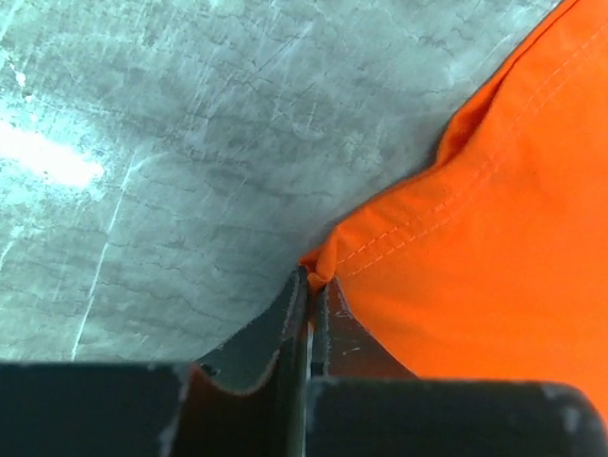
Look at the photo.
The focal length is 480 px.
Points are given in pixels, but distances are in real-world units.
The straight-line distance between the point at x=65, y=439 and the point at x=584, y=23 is 0.172 m.
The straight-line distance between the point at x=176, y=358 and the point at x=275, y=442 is 0.098 m.
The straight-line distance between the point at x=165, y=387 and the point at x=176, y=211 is 0.106 m.
